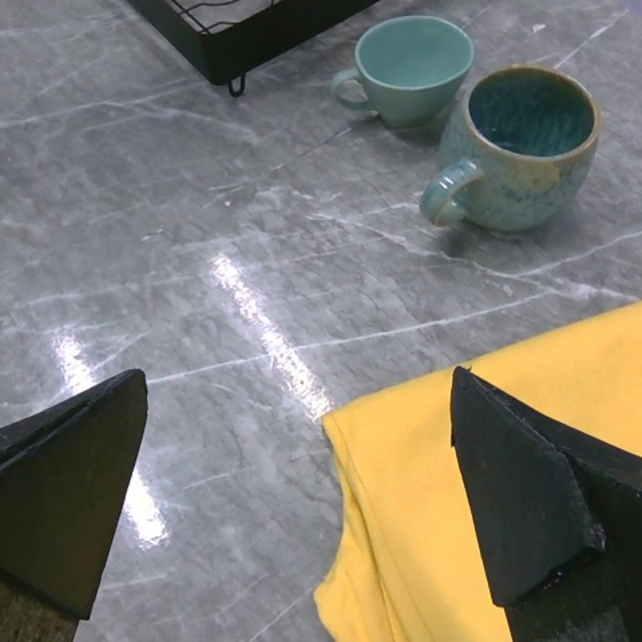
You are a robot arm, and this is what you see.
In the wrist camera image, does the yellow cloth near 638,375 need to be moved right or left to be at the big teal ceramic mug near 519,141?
left
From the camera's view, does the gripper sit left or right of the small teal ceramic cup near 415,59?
left
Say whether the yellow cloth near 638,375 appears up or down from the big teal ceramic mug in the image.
down
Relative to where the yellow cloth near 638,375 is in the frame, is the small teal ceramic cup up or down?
up
